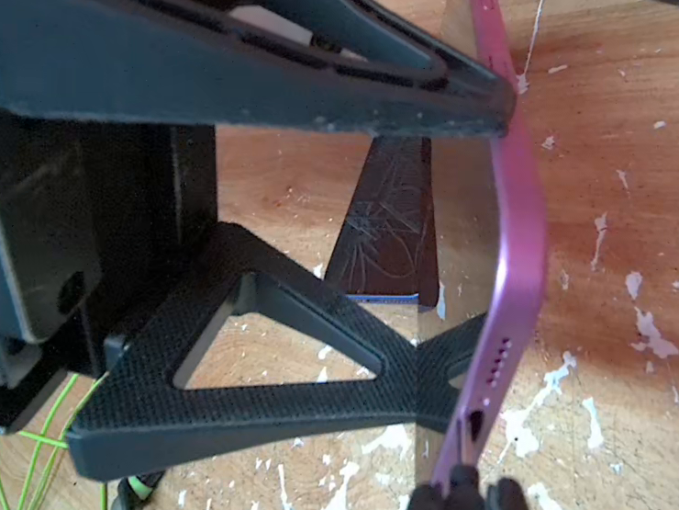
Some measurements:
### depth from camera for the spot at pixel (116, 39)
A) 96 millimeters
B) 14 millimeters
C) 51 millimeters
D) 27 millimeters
A

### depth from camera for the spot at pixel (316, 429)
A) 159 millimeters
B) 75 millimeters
A

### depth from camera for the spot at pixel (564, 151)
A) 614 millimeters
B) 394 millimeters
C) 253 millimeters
C

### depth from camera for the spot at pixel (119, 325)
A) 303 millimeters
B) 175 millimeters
B

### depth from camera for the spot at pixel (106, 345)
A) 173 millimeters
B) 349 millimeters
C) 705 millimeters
A

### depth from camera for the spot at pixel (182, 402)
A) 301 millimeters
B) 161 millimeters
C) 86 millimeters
B

